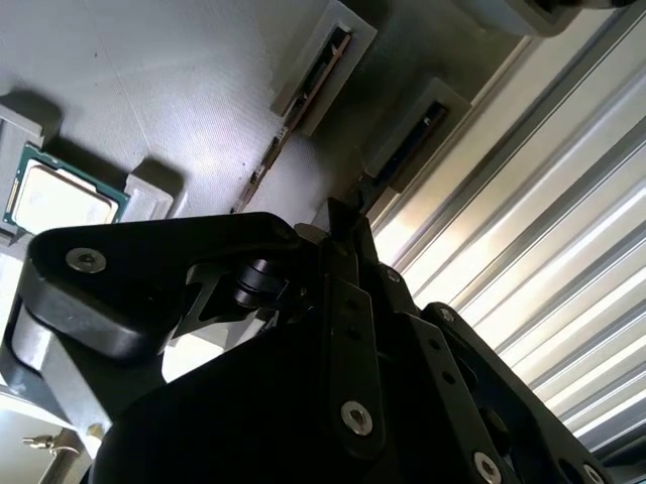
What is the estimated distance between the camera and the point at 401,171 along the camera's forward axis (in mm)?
130

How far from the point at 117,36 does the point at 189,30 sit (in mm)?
24

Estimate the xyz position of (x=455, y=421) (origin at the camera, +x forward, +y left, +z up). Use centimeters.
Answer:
(6.7, -2.2, -3.0)

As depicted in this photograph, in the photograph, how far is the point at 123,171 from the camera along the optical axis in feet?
0.501

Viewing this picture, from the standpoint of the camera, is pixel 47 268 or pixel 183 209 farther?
pixel 183 209

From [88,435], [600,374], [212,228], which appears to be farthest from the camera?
[600,374]

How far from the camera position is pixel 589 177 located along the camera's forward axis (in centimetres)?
16.2

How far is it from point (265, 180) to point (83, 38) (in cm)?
7.5

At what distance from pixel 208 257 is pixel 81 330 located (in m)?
0.029

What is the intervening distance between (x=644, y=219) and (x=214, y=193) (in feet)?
0.602

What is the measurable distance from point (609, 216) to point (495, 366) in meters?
0.118

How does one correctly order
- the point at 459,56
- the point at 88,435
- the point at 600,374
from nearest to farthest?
1. the point at 88,435
2. the point at 459,56
3. the point at 600,374

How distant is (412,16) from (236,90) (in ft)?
0.206

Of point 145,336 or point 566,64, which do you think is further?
point 566,64

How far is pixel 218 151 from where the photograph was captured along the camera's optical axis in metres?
0.149

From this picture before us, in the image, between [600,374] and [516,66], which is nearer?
[516,66]

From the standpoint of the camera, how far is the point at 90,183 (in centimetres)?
14.3

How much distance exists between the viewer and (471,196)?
0.166 m

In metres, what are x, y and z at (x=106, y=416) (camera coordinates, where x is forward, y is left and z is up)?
(0.064, 0.035, -0.028)

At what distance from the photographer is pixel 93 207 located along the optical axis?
14.7 cm

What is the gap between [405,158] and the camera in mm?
128

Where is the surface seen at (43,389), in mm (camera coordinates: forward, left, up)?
(78, 55, -29)

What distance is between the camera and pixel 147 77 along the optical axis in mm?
135
